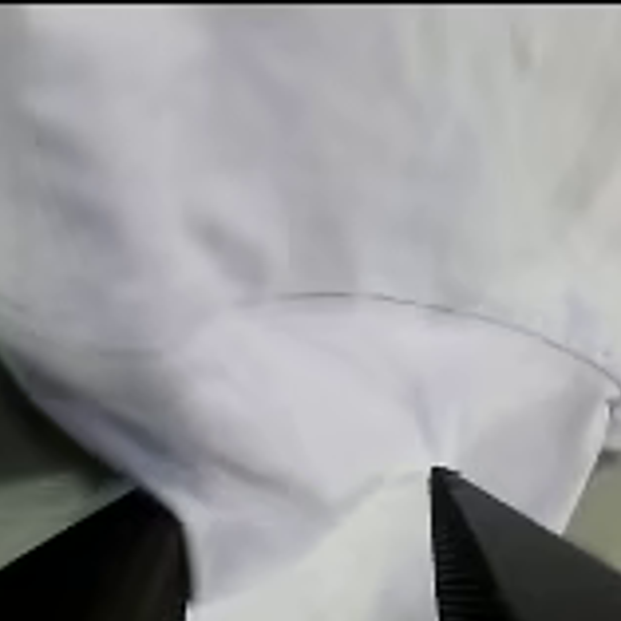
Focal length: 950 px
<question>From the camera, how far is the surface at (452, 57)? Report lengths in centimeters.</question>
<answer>14.9</answer>
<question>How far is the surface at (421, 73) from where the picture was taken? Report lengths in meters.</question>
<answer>0.147</answer>
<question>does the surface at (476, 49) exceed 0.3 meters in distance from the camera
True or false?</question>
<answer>false</answer>
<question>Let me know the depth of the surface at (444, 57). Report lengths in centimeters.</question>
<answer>14.8</answer>
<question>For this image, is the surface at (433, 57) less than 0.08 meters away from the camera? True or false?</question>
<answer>false</answer>
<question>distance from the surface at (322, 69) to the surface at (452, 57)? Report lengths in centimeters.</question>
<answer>2.6</answer>
